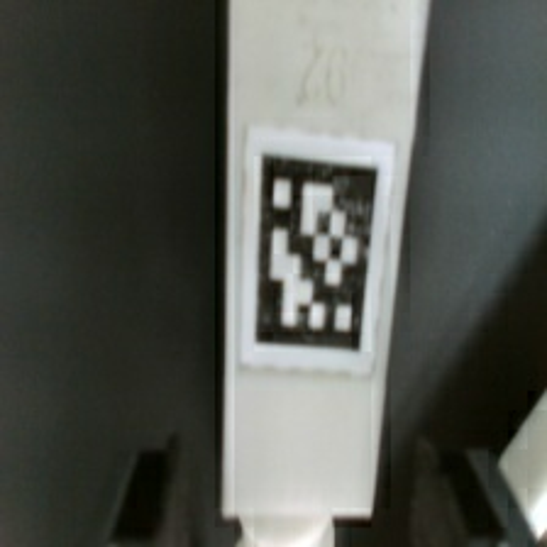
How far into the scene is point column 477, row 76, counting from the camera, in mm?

98 mm.

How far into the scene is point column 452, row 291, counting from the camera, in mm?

109 mm.

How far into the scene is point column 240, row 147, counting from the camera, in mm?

66 mm.

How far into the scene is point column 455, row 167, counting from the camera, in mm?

103 mm.

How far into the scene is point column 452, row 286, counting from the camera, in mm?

109 mm.

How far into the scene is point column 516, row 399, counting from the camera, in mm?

117 mm.

